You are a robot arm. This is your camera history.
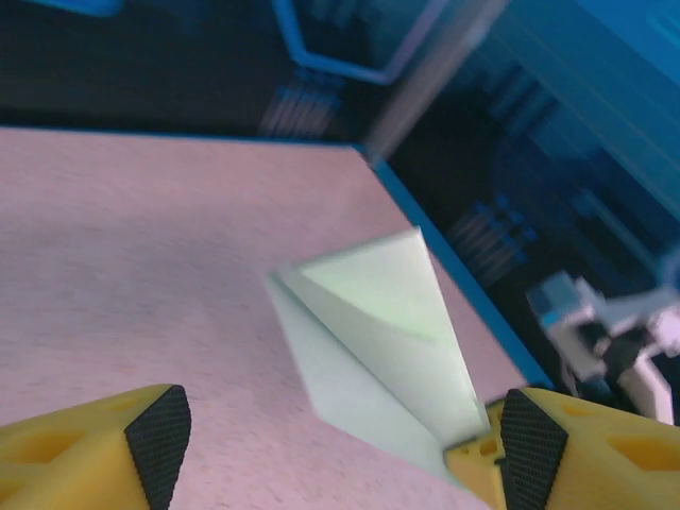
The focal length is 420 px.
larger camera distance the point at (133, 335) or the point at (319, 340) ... point at (133, 335)
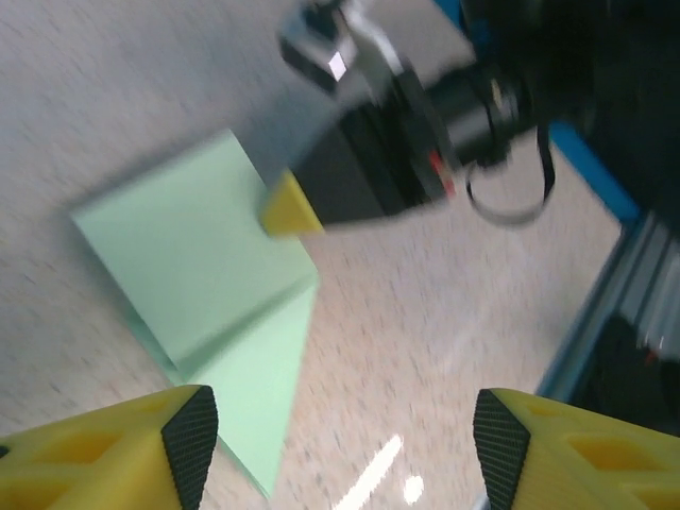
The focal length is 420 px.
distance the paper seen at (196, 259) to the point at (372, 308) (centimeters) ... 14
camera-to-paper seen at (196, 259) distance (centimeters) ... 23
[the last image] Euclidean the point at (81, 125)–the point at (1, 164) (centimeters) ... 5
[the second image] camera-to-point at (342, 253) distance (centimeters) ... 32
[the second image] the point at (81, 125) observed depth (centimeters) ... 27
